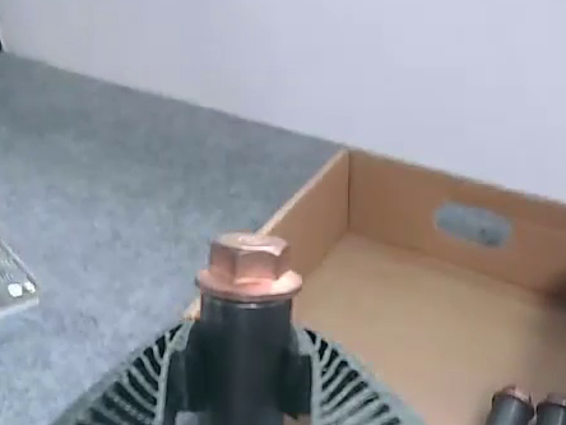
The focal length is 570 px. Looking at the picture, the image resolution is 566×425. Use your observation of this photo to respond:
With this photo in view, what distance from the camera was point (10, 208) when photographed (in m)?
0.473

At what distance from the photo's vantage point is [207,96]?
602mm

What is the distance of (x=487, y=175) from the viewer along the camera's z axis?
46.9 centimetres

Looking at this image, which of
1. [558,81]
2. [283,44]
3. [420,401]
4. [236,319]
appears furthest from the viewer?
[283,44]

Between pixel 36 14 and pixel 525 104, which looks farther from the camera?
pixel 36 14

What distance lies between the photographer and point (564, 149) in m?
0.427

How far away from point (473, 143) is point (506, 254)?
136mm

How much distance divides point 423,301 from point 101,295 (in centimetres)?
21.1

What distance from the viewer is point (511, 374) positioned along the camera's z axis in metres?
0.303

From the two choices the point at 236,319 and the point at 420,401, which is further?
the point at 420,401

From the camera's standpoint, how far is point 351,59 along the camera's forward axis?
49.1 cm

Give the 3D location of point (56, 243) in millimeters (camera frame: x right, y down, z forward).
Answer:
(-167, 23, 436)

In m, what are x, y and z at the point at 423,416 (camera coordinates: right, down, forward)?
(0.071, 0.103, 0.284)

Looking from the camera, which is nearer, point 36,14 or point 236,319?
point 236,319

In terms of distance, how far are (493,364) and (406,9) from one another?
276mm

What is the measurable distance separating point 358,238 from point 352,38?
0.180 metres

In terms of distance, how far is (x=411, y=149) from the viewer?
1.636 ft

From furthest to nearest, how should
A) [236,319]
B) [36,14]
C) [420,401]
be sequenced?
1. [36,14]
2. [420,401]
3. [236,319]

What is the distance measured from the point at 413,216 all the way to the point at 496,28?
155 millimetres

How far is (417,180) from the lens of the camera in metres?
0.369

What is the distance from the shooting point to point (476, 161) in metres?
0.470

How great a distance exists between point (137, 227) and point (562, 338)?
1.013 ft

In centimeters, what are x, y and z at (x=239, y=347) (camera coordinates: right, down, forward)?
(-0.9, 2.6, 11.2)
